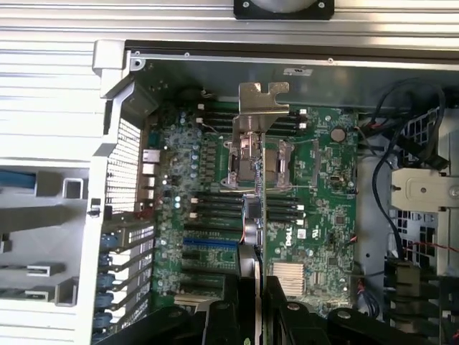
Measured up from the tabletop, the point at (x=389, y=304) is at 8.2 centimeters.
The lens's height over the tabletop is 42.3 centimeters.
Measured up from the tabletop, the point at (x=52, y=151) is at 0.0 centimeters.
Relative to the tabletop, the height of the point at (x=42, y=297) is 2.0 centimeters.
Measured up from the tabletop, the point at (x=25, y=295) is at 1.9 centimeters.
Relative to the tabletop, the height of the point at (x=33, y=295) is 2.1 centimeters.
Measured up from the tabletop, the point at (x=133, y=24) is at 0.0 centimeters.
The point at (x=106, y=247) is 13.5 centimeters above the tabletop.
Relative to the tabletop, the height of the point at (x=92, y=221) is 16.6 centimeters.
